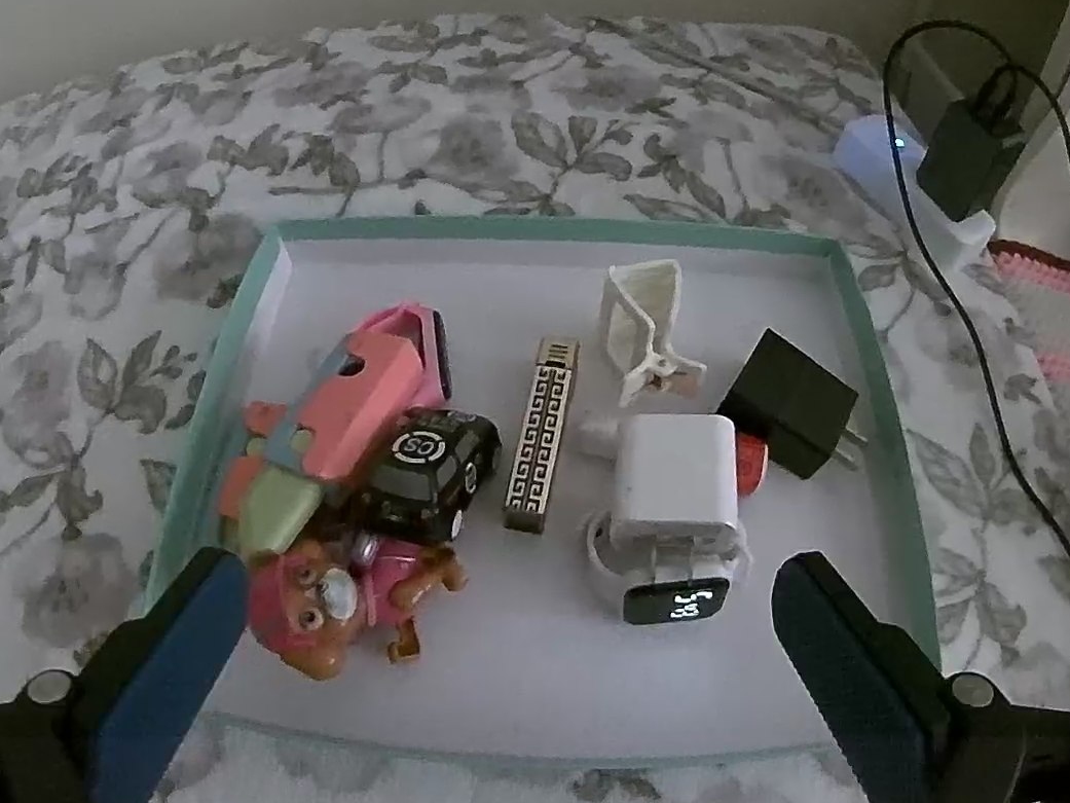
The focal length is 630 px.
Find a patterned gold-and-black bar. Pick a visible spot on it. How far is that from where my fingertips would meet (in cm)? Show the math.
Where the fingertips would meet: pixel (509, 542), depth ≈ 12.9 cm
Patterned gold-and-black bar: pixel (543, 436), depth ≈ 24.1 cm
Ahead = object depth − fingertip depth = 24.1 − 12.9 = 11.2 cm
Right of the fingertips ≈ 1.4 cm
Down from the fingertips ≈ -1.0 cm
Straight-line distance = √(ahead² + right² + down²) = √(11.2² + 1.4² + (-1.0)²) = 11.3 cm
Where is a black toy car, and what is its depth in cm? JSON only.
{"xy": [428, 472], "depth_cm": 20.1}
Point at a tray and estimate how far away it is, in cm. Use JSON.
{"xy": [546, 232], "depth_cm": 30.3}
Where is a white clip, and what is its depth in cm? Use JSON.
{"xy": [643, 328], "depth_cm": 23.7}
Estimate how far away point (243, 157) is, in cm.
38.2
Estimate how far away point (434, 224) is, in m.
0.303
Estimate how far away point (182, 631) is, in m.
0.080
